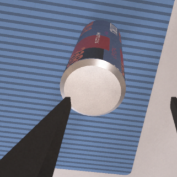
**Question:** Is it the case that the surface at (x=92, y=142) is closer to the camera than the can located at (x=95, y=70)? (Y/N)
**Answer:** N

**Question:** how far is the surface at (x=165, y=140) from the can located at (x=95, y=70) in real life
Use centimetres. A rough figure will do. Tell me briefly.
**Answer:** About 25 centimetres apart.

**Question:** How distant is the surface at (x=144, y=125) from the surface at (x=43, y=113), in centimetres? A rough figure will do. Tell me briefly.
**Answer:** Roughly 16 centimetres.

**Question:** How far into the scene is the surface at (x=144, y=125), counting from the camera, in centimetres? A rough figure will do. Tell me briefly.
**Answer:** 37 centimetres, roughly.

**Question:** If I'm looking through this camera, how far away is the surface at (x=32, y=77), in centimetres? A rough figure will do. Tell me briefly.
**Answer:** Around 34 centimetres.

**Question:** I'm wondering how far the surface at (x=13, y=27) is from the surface at (x=92, y=142). Use centimetres. A rough figure will do. Tell me briefly.
**Answer:** 21 centimetres or so.

